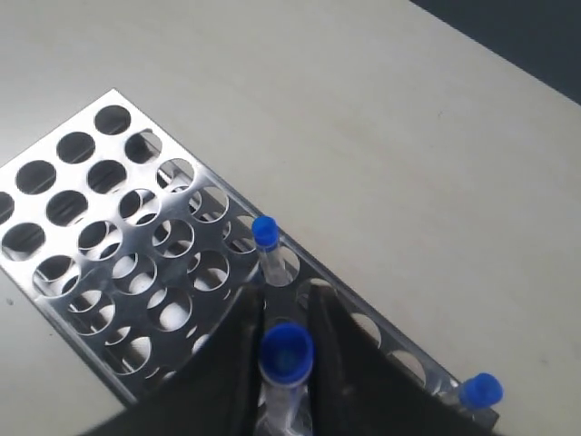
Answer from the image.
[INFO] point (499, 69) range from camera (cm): 41.7
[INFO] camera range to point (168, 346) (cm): 21.1
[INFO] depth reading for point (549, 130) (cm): 38.9
